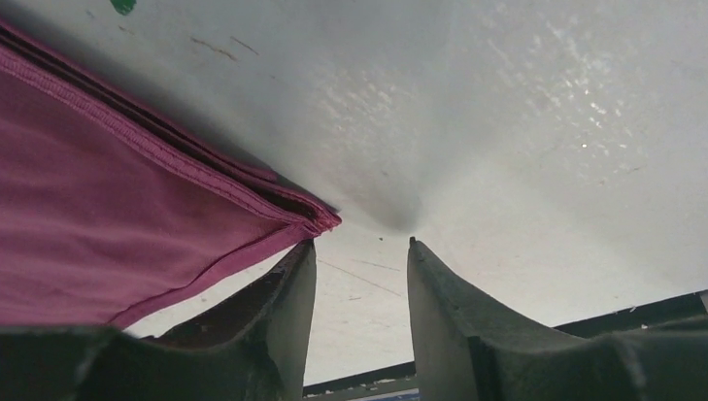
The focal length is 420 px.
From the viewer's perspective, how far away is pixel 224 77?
0.097 m

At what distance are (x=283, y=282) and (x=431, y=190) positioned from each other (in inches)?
2.16

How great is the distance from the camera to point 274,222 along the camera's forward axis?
0.143 metres

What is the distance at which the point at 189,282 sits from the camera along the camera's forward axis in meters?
0.181

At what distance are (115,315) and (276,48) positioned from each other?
18.9 centimetres

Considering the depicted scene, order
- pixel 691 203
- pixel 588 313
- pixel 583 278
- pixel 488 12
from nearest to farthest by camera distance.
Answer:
pixel 488 12 < pixel 691 203 < pixel 583 278 < pixel 588 313

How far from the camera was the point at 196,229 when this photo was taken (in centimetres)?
14.5

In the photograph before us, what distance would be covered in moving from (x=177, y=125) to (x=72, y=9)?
1.28 inches

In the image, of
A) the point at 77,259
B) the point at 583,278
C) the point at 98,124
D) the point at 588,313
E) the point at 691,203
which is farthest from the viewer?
the point at 588,313

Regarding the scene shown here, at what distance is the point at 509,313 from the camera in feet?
0.284

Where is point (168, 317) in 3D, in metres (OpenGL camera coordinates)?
(-0.102, -0.065, -0.232)

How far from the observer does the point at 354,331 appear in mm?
250

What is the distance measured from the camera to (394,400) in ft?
1.397

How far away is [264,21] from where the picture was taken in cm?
8.5

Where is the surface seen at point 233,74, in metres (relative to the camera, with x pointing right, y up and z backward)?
(-0.027, 0.029, -0.096)

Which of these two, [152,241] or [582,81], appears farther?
[152,241]

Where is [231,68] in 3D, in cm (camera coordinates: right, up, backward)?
(-2.7, 3.0, -9.5)

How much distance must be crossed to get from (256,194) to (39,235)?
0.274 feet

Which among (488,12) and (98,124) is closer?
(488,12)

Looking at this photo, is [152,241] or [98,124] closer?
[98,124]

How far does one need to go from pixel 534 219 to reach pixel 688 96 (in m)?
0.059

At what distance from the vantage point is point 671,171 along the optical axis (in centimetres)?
12.1

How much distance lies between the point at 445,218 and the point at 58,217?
0.128 meters
